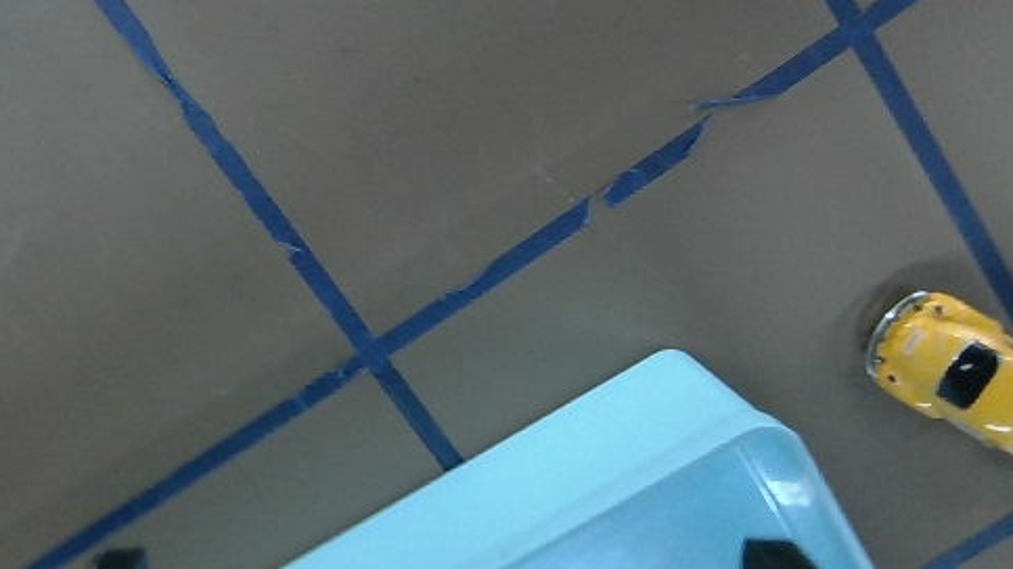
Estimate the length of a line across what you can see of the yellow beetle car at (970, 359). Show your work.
True span ~ 4.5 cm
Edges: (941, 417), (991, 318)
Apparent span = sqrt((991 - 941)**2 + (417 - 318)**2) = 111 px
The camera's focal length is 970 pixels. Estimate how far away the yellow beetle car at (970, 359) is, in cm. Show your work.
Distance = focal length * true span / apparent span = 970 * 4.5 / 111 = 39.3 cm
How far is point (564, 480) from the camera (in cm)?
36.1
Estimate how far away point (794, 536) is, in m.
0.421
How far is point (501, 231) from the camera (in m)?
0.411
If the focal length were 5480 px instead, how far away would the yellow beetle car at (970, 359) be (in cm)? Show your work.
Distance = focal length * true span / apparent span = 5480 * 4.5 / 111 = 222.2 cm
